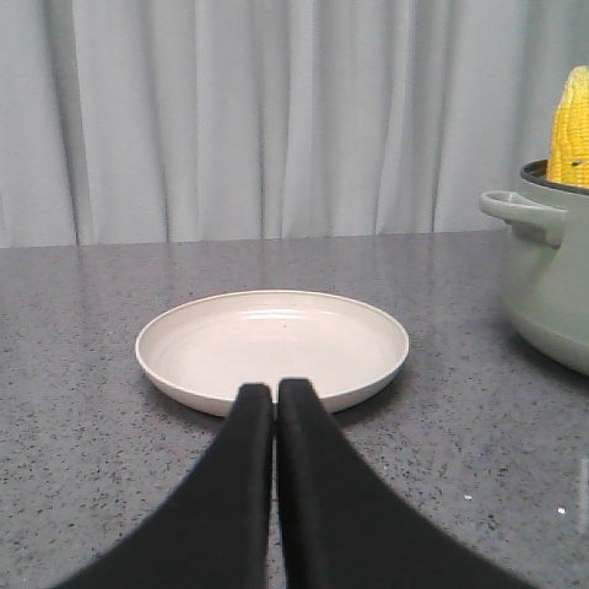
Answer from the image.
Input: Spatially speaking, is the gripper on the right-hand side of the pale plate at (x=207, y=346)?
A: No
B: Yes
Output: B
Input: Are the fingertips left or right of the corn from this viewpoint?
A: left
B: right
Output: A
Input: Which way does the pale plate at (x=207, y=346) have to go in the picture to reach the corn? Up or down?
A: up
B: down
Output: A
